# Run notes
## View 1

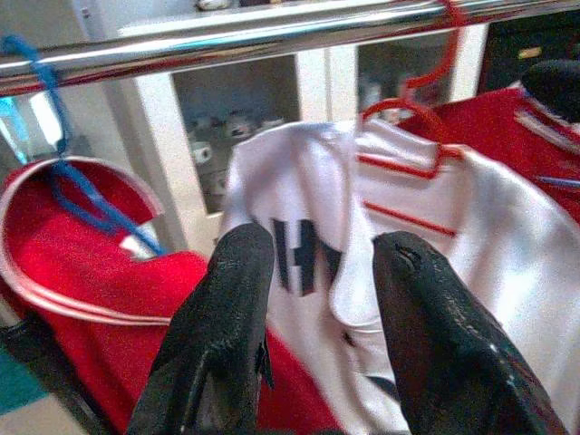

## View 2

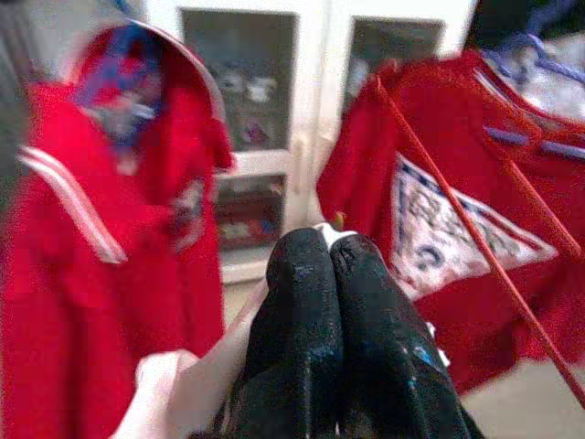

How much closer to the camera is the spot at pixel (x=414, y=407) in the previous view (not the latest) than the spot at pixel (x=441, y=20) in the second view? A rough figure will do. 32 in
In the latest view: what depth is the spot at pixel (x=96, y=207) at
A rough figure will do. ~10 in
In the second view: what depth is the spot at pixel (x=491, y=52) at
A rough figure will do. ~16 in
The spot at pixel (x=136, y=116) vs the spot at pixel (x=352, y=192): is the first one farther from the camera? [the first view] Yep
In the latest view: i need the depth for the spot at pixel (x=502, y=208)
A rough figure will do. ~18 in
